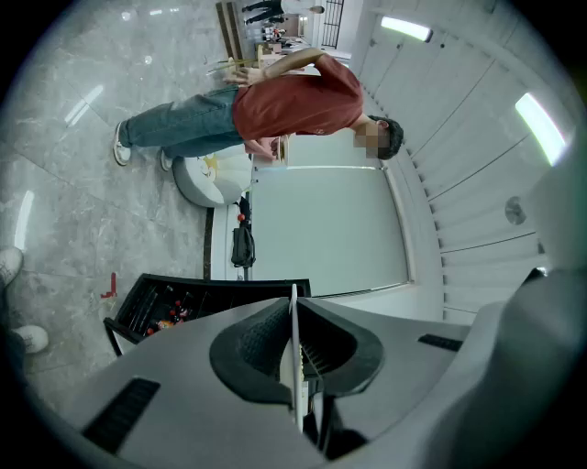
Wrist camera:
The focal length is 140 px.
Query: What's the z-distance of the spot at pixel (x=377, y=274) from the camera? I need it in feet. Digits only.
Result: 4.7
Query: From the viewpoint of this shot, is the spot at pixel (x=312, y=156) under 9.6 ft away? Return a boolean.
Result: true
Query: Tell me which of the spot at pixel (x=204, y=247) and the spot at pixel (x=249, y=219) is more distant from the lens.
Result: spot at pixel (x=249, y=219)
Query: Estimate the distance from the camera to the spot at pixel (x=265, y=269). I need it in feet. Digits only.
Result: 4.8
Query: Estimate the camera's range to the spot at pixel (x=392, y=262). I need it in feet. Digits only.
Result: 4.8
Query: How far is the spot at pixel (x=277, y=191) from where the picture was taken? I need it in feet. Digits only.
Result: 5.5
